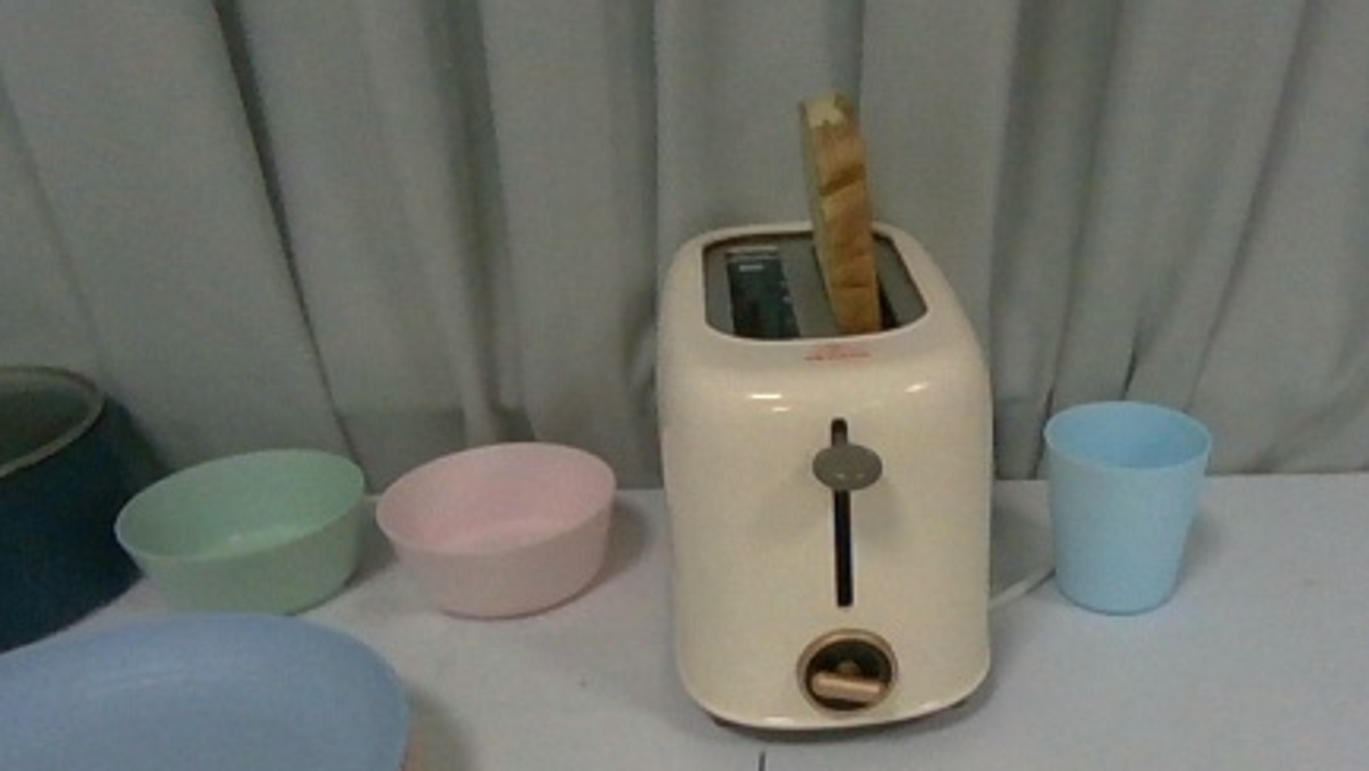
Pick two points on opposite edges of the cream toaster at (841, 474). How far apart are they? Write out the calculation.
True size ≈ 12.5 cm
Opposite edges: (664, 486), (992, 464)
Size in pixels = √((992 − 664)² + (486 − 464)²) = 329 px
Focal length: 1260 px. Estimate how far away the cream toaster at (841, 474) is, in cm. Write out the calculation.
Distance from the camera = focal length × true size ÷ size in pixels = 1260 × 12.5 ÷ 329 = 47.9 cm
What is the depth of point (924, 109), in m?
0.585
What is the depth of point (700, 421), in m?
0.458
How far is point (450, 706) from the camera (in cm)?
54.7
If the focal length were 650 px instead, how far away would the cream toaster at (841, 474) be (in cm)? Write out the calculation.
Distance from the camera = focal length × true size ÷ size in pixels = 650 × 12.5 ÷ 329 = 24.7 cm
